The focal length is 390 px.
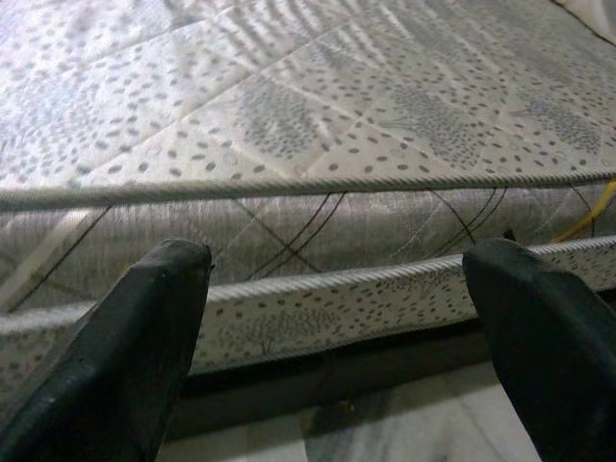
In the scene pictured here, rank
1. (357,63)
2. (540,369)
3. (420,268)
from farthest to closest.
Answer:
(357,63) > (420,268) > (540,369)

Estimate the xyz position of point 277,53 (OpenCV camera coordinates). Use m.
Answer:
(-0.030, -0.168, 0.377)

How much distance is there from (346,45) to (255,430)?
1.642ft

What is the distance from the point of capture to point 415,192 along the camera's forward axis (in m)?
0.286

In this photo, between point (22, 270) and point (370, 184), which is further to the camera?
point (370, 184)

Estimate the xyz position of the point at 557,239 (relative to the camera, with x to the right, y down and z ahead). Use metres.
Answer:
(0.226, 0.010, 0.358)

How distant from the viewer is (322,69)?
37.1cm

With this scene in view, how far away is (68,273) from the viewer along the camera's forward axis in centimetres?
22.3

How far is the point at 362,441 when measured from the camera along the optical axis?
22.23 inches

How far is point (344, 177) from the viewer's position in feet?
0.888

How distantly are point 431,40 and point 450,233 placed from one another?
288mm

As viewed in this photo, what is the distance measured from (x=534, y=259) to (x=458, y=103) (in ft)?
1.112

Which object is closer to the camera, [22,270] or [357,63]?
[22,270]

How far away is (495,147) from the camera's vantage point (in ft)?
1.127

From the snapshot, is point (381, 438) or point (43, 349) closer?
point (43, 349)

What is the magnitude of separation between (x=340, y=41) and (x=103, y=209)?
12.23 inches

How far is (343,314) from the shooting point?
33.0 centimetres

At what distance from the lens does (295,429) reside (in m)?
0.555

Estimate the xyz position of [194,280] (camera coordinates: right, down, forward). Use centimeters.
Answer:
(-2.6, 1.2, 8.9)

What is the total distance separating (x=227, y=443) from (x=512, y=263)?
0.539 metres

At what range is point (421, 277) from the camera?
317mm

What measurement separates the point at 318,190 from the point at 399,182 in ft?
0.201

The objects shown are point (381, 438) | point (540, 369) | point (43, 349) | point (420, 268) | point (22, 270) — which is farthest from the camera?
point (381, 438)
